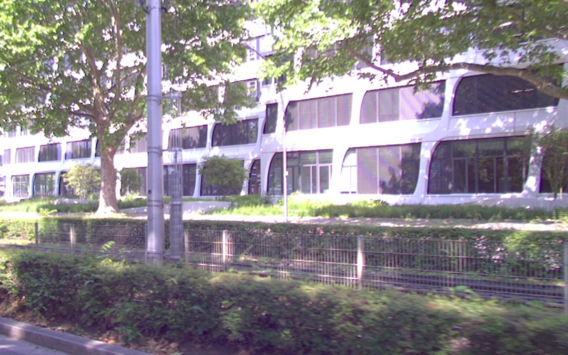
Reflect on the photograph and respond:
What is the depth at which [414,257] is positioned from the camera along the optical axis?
11334 millimetres

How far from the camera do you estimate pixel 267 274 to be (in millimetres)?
10345

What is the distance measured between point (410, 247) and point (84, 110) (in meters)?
29.6

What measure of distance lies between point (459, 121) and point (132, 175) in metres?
26.2

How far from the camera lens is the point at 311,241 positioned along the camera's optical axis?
12.6m

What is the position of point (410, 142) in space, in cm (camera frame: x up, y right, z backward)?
(206, 755, -3613)

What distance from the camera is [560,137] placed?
2873cm

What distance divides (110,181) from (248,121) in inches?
726

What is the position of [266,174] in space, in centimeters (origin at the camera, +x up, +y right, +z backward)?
(20, -136, -4160)

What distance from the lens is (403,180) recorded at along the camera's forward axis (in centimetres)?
3635

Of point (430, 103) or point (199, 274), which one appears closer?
point (199, 274)

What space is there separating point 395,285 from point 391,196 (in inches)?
1093

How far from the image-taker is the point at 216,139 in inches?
2037

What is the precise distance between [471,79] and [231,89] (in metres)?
13.7

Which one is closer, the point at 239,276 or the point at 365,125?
the point at 239,276

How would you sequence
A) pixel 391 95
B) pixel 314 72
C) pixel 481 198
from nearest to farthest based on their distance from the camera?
1. pixel 314 72
2. pixel 481 198
3. pixel 391 95

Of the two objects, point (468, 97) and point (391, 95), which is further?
point (391, 95)

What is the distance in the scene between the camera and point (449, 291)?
870cm

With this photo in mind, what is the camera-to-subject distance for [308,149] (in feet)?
131

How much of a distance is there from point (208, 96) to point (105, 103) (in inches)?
299

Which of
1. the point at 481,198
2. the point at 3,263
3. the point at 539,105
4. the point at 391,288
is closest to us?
the point at 3,263

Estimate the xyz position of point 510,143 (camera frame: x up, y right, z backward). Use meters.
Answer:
(1.48, 10.11, -27.61)

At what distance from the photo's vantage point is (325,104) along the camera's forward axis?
3923cm
